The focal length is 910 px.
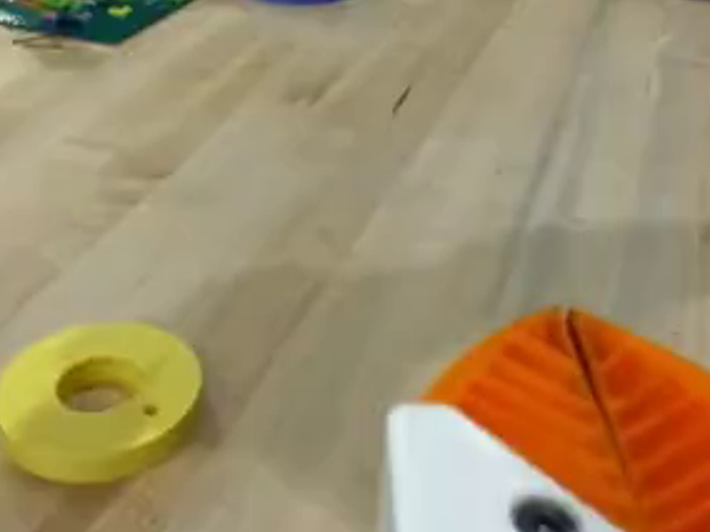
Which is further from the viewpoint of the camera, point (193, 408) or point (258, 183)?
point (258, 183)

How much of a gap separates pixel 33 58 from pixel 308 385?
17.91 inches

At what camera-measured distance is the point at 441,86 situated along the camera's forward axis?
71.9 cm

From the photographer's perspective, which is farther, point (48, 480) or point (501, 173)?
point (501, 173)

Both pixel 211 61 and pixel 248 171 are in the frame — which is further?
pixel 211 61

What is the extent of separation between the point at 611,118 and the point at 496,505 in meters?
0.603

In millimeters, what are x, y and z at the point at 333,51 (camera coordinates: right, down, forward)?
(-18, -181, 773)

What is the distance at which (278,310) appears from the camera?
474 mm

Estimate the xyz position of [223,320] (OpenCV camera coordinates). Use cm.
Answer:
(-6.7, 2.8, 46.5)

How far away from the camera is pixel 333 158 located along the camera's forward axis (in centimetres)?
61.5

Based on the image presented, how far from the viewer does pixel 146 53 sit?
0.757 metres

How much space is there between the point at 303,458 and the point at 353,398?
0.144 feet

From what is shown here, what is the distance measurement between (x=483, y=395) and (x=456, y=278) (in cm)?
36.3

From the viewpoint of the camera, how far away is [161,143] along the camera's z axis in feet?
2.055

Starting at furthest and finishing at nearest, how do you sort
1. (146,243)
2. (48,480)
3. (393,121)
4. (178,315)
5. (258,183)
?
(393,121) > (258,183) > (146,243) > (178,315) > (48,480)

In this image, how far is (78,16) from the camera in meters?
0.811

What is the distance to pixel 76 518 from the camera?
14.10 inches

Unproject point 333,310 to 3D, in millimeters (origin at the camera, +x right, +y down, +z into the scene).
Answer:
(-11, 24, 475)

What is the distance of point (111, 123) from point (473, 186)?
0.262m

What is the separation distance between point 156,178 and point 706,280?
0.338 metres

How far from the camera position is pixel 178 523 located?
357 mm

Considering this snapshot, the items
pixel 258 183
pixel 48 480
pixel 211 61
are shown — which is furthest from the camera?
pixel 211 61

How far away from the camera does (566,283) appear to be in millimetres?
500
